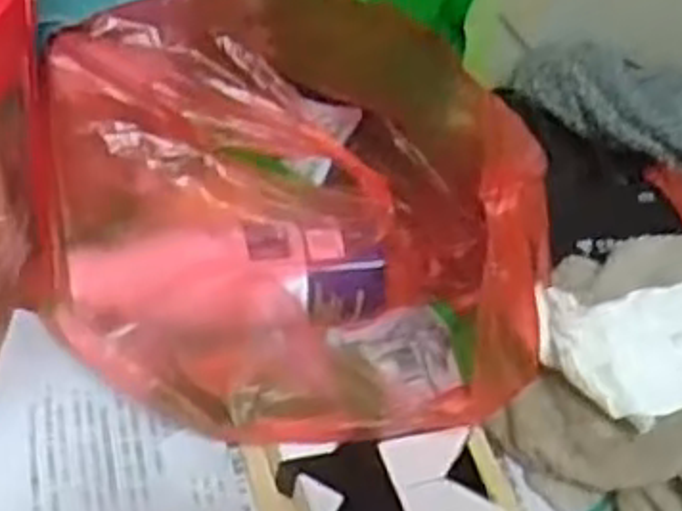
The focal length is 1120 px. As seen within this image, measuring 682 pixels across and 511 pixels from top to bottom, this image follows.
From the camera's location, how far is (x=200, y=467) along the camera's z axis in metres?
0.528

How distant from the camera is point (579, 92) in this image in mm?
719

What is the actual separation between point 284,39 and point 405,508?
10.51 inches

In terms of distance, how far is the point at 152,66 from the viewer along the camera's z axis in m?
0.555

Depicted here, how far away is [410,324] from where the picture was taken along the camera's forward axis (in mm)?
593

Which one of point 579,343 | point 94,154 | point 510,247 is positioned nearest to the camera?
point 510,247

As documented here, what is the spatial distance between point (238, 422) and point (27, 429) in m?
0.110

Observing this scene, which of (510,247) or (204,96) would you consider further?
(204,96)

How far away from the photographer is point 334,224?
0.583 m

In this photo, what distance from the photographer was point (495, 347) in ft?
1.634

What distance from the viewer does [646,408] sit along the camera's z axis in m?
0.513

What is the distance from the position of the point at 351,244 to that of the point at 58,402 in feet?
0.554

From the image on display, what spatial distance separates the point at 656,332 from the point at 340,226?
0.164m

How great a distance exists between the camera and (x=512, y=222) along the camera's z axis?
47.0cm

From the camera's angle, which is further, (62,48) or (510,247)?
(62,48)

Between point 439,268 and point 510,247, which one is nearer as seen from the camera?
point 510,247

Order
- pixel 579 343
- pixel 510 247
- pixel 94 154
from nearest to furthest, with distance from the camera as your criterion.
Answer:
pixel 510 247 < pixel 579 343 < pixel 94 154

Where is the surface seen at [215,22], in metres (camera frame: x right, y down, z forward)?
(-0.062, -0.115, 0.557)

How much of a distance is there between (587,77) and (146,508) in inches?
15.45

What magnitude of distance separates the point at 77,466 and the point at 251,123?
185 millimetres

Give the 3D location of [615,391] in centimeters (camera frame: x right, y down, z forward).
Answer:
(12.2, 6.1, 51.0)

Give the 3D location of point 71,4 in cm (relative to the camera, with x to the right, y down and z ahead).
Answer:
(-14.4, -13.4, 59.9)

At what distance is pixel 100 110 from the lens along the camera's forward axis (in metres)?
0.569
